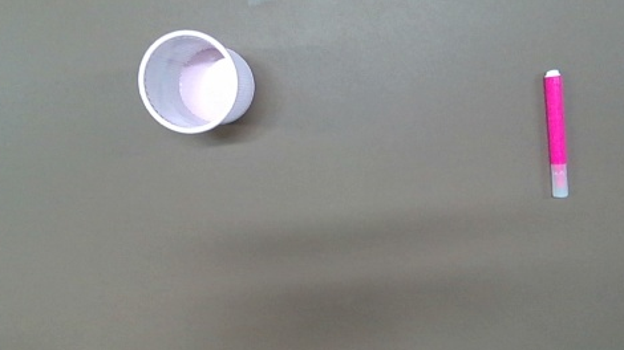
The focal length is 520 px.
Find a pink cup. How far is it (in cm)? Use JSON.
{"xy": [194, 81], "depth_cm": 54.6}
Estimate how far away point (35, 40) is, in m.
0.56
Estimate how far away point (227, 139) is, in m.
0.56
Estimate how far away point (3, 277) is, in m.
0.61
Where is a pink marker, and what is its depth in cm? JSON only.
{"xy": [555, 133], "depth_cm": 52.8}
